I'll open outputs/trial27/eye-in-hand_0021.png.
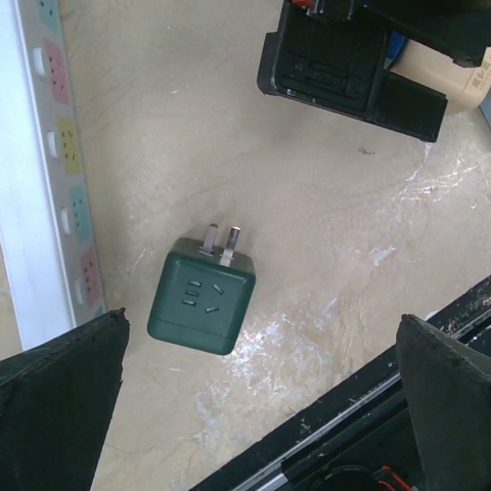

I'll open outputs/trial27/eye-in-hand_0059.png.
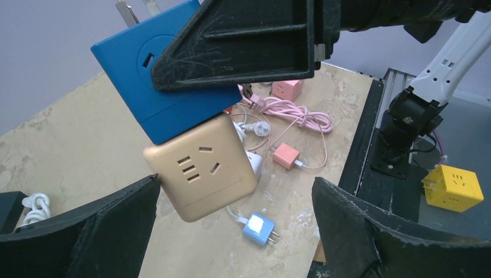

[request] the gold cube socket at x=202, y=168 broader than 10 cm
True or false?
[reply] false
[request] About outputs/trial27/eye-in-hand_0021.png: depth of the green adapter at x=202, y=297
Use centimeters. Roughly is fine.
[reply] 27 cm
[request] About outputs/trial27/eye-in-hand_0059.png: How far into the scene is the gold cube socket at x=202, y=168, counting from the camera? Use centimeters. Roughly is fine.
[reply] 15 cm
